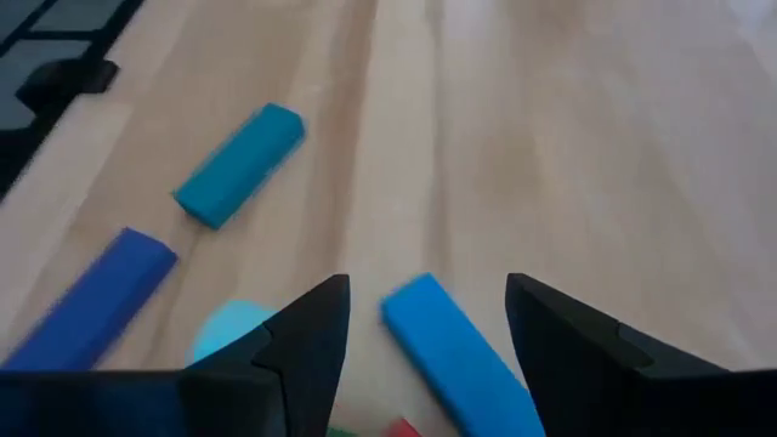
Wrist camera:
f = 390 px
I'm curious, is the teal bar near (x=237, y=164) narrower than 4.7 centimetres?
Yes.
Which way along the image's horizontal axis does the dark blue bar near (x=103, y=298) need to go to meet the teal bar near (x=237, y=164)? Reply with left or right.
Right.
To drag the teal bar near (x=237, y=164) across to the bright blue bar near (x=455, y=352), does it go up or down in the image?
Down.
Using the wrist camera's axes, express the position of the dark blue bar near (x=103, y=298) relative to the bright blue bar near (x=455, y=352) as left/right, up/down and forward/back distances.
13.9 centimetres left; 1.5 centimetres up; 1.9 centimetres forward.
